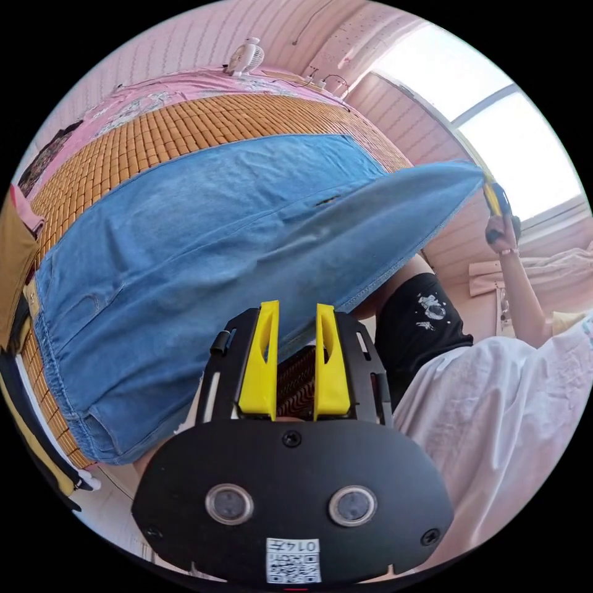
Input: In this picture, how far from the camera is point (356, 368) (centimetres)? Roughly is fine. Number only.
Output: 7
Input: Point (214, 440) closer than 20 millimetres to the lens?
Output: no
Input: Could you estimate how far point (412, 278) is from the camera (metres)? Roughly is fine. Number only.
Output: 0.31
